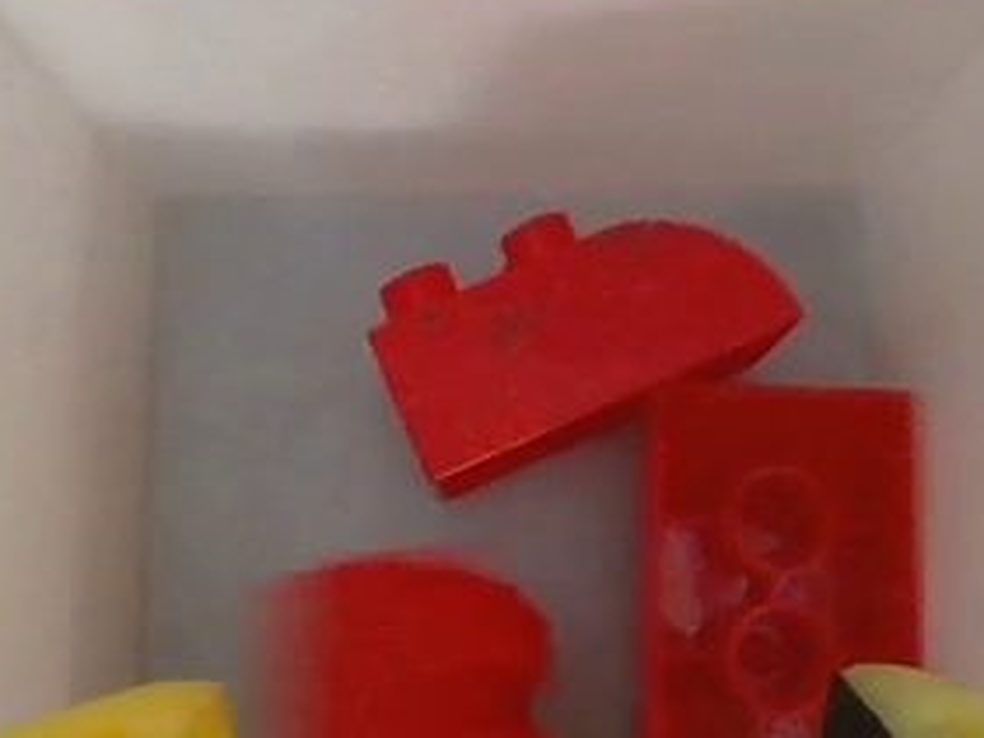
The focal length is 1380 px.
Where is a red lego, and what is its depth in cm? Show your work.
Location: (513, 365)
Edges: (392, 401), (741, 246)
Size in the image = sqrt((741 - 392)^2 + (401 - 246)^2) = 382 px
True size: about 4.4 cm
Distance from the camera = focal length * true size / size in the image = 1380 * 4.4 / 382 = 15.9 cm
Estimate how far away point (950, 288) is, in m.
0.153
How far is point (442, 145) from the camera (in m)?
0.171
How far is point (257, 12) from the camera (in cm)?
13.3
